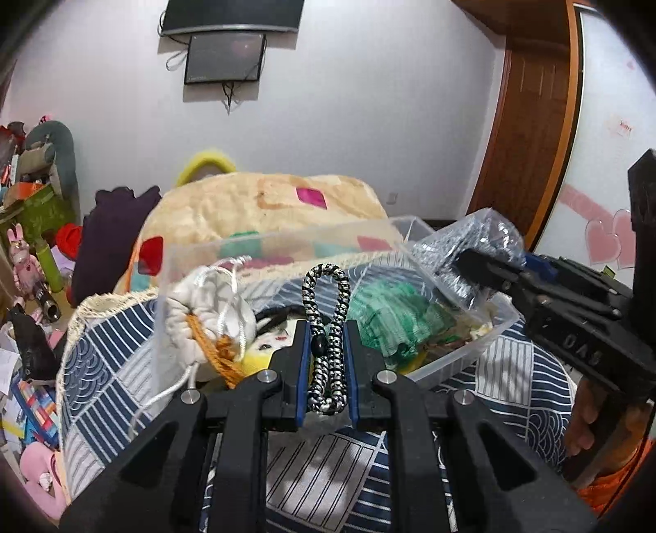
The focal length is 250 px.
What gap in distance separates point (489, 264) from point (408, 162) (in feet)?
5.843

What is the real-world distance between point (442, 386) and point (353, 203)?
0.641 metres

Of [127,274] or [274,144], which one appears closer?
[127,274]

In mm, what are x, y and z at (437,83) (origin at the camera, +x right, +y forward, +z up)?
(774, 1318, 1286)

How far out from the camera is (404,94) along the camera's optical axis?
4.340ft

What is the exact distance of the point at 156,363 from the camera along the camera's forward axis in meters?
0.103

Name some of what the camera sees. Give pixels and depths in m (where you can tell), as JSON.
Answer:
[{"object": "white drawstring pouch", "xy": [205, 312], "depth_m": 0.133}, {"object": "clear plastic bin", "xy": [459, 361]}, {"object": "blue-and-white patterned cloth", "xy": [107, 369]}, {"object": "beige patchwork blanket", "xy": [254, 205], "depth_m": 0.599}, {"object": "wooden door", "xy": [529, 135]}]

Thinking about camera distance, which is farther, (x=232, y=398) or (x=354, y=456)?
(x=354, y=456)

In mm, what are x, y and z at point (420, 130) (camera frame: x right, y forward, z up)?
(655, 1525, 958)

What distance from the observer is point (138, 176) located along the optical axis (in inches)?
42.09

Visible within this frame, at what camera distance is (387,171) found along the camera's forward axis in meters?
1.656

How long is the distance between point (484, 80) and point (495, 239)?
230.0 cm

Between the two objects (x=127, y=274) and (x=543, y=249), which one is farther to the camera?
(x=543, y=249)

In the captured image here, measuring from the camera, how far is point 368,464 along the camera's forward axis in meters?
0.133

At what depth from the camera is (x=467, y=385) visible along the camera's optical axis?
0.182 m

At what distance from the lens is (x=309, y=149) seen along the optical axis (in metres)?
1.385

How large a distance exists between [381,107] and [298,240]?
152.7 cm

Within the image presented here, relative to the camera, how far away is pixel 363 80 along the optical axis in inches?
47.43
